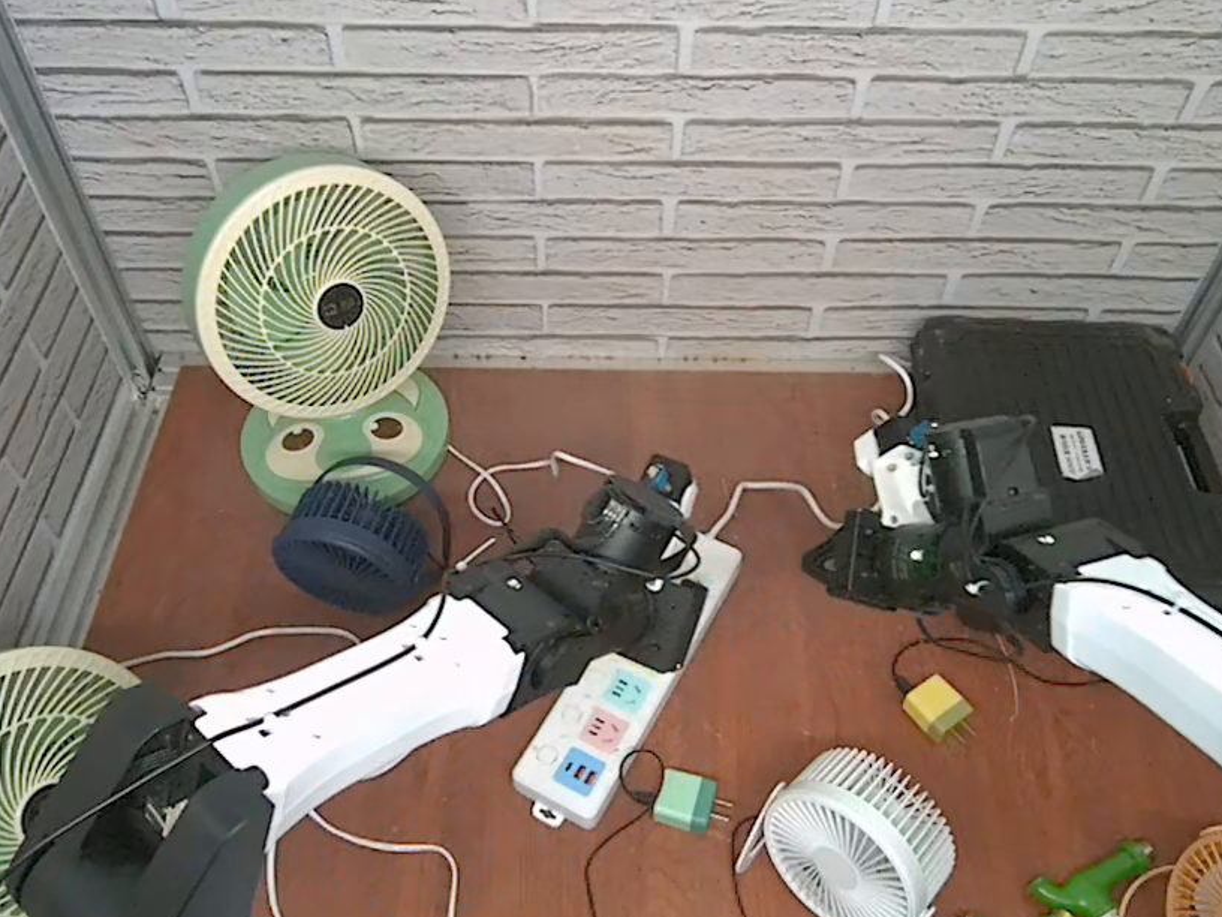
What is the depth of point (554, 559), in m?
0.679
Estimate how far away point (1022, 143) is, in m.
1.048
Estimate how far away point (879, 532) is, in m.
0.805
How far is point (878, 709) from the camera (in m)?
0.970
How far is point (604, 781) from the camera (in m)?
0.895
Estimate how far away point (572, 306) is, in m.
1.203
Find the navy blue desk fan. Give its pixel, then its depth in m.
(349, 544), 0.929 m
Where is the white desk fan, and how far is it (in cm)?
(857, 845), 76.7 cm
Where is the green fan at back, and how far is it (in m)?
(319, 282), 0.930 m
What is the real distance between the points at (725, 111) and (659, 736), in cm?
57.7
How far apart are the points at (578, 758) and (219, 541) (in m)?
0.444
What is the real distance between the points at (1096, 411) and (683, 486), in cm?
54.2
